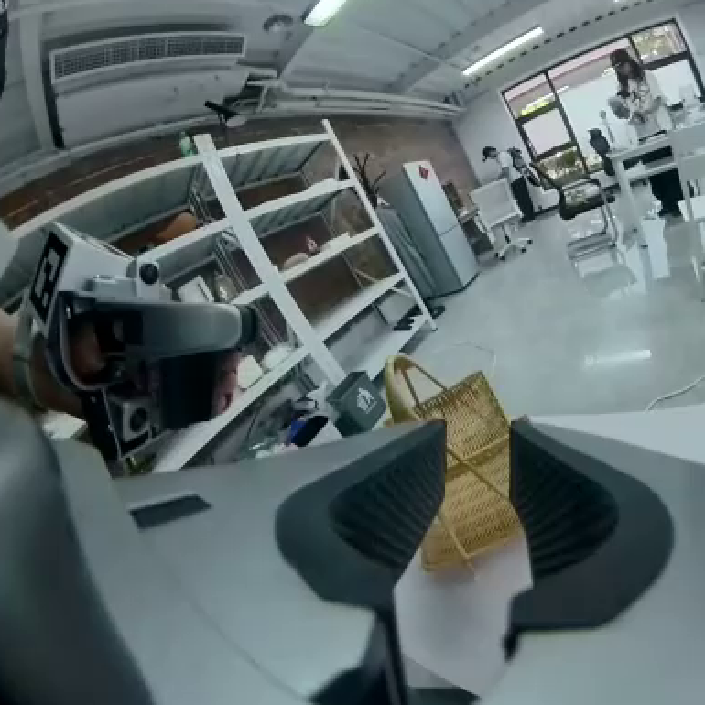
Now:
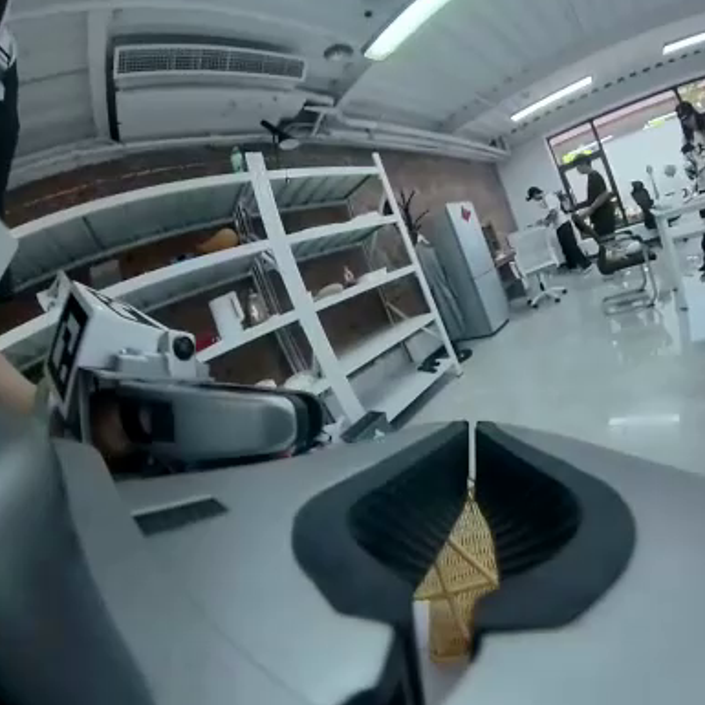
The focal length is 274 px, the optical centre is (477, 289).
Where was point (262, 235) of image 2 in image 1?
[220, 215]
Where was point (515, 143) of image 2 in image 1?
[469, 99]
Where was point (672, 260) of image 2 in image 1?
[631, 202]
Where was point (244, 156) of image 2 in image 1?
[192, 139]
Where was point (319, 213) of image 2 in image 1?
[274, 187]
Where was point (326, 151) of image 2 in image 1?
[275, 124]
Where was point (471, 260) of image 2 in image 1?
[434, 218]
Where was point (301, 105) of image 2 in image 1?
[244, 81]
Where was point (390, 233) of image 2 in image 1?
[349, 198]
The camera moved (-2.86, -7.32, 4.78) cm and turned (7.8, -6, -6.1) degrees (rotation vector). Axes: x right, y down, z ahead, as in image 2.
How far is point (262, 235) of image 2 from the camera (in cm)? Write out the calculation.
Match in image 1: (220, 215)
Lens distortion: too large to triangulate
Depth ≈ 174.1 cm
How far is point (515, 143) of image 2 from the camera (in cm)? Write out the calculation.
Match in image 1: (469, 99)
Lens distortion: too large to triangulate
Depth ≈ 479.4 cm
